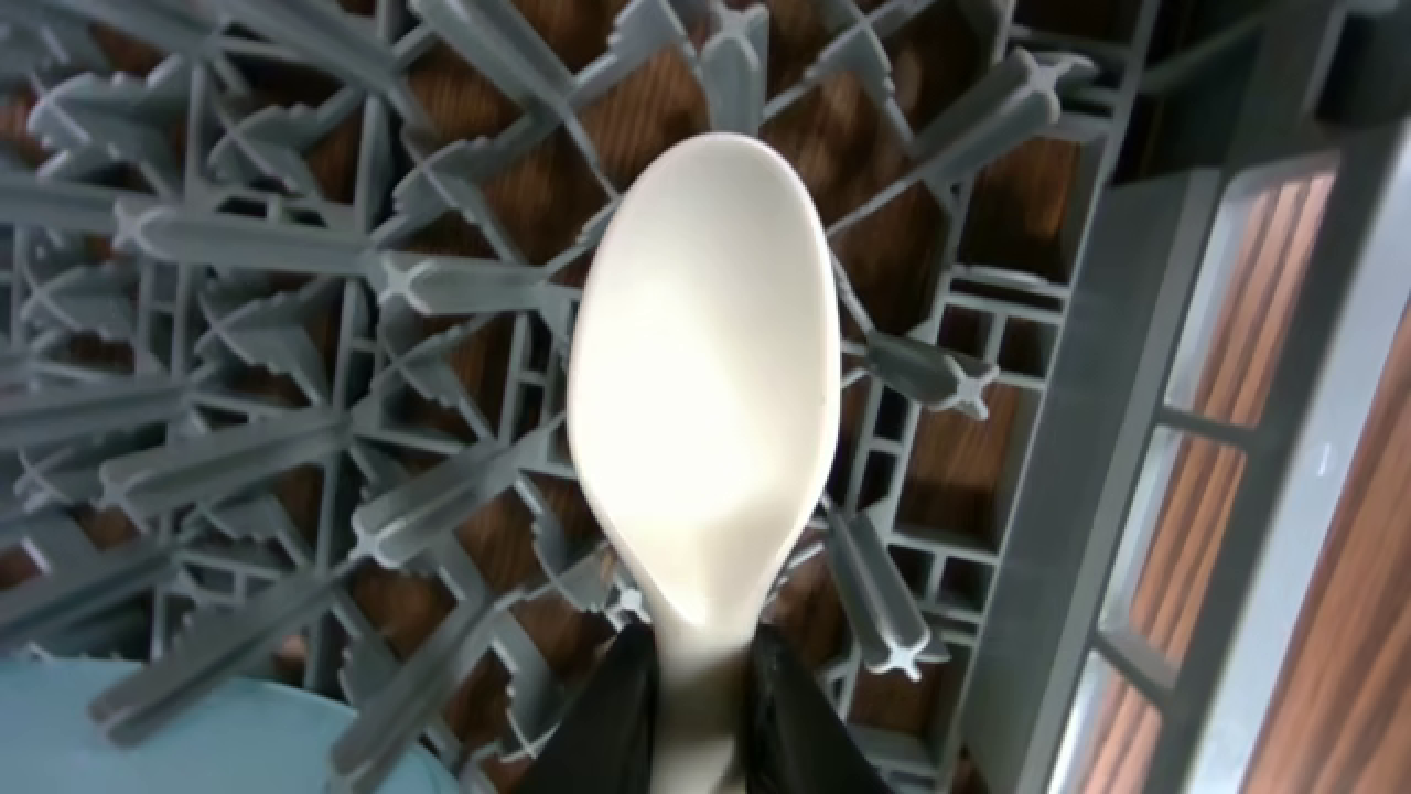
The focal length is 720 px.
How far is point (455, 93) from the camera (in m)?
0.21
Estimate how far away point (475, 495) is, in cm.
18.1
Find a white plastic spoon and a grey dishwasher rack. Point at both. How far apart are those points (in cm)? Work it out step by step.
White plastic spoon: pixel (706, 376), depth ≈ 9.8 cm
Grey dishwasher rack: pixel (267, 245), depth ≈ 16.7 cm
Offset in the image plane ≈ 10.7 cm
Depth offset = 16.7 - 9.8 = 6.9 cm
Straight-line distance = √(offset in the image plane² + depth offset²) = √(10.7² + 6.9²) = 12.7 cm
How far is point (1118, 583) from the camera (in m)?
0.16
